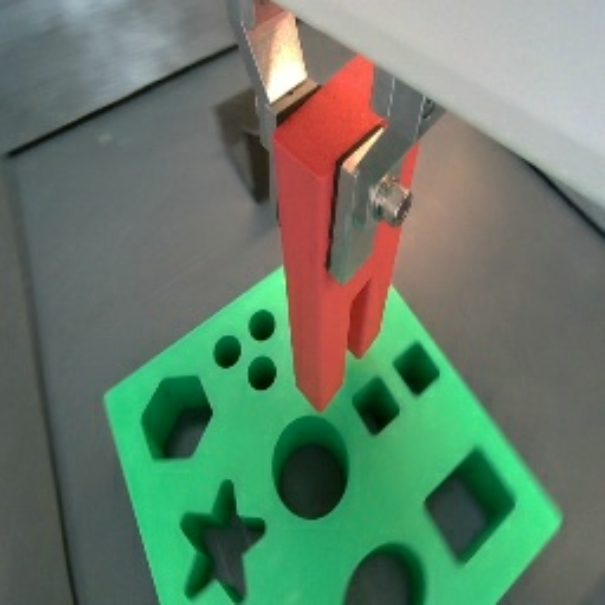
Question: What distance separates the surface at (114, 466) from the camera?
Answer: 30.4 centimetres

Question: Camera distance of the surface at (469, 393)?
Answer: 26.4 centimetres

Question: Please tell me the depth of the surface at (142, 171) as seen from the camera.
Answer: 44.8 centimetres

